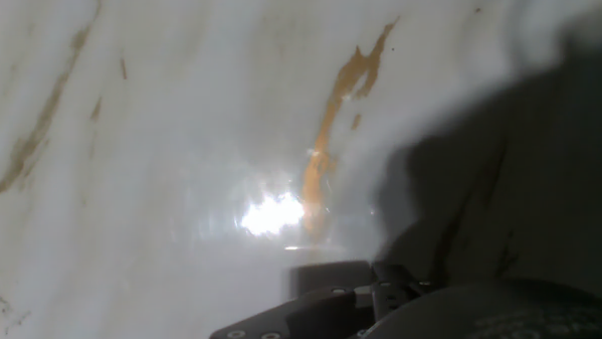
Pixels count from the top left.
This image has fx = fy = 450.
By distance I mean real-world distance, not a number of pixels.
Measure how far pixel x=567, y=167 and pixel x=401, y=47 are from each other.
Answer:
0.097 m
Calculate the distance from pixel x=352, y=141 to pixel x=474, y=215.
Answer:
0.068 m
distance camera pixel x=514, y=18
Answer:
0.220 m
